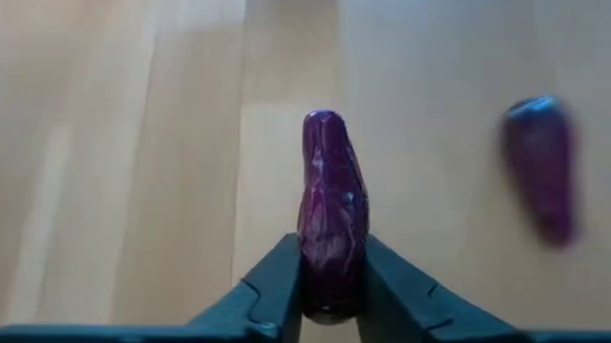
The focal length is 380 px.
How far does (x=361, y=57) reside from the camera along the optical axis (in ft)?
0.61

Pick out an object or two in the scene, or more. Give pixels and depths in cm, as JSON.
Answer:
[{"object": "small purple pod", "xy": [333, 206], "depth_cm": 9.6}]

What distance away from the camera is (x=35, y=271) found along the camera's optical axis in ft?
0.52

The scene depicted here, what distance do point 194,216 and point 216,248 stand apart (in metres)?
0.02

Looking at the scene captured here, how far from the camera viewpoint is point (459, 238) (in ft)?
0.49

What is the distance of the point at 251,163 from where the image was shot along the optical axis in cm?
16.8

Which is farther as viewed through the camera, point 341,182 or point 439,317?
point 341,182

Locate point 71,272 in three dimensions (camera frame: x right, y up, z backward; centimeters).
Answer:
(-9.9, -4.3, -15.6)

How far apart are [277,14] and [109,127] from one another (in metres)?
0.10

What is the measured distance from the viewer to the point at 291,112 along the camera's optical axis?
0.18 m

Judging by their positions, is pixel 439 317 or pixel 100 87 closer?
pixel 439 317

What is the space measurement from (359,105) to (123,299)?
13.0 centimetres

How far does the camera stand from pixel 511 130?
0.489ft

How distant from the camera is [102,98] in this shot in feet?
0.61

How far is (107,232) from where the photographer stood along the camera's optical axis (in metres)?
0.16

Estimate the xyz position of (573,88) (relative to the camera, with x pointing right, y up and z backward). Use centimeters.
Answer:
(11.8, 3.6, -17.1)

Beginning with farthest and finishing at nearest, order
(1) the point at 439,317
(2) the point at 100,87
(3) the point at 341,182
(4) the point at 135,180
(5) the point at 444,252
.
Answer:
(2) the point at 100,87
(4) the point at 135,180
(5) the point at 444,252
(3) the point at 341,182
(1) the point at 439,317

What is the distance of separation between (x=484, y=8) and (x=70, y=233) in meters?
0.22
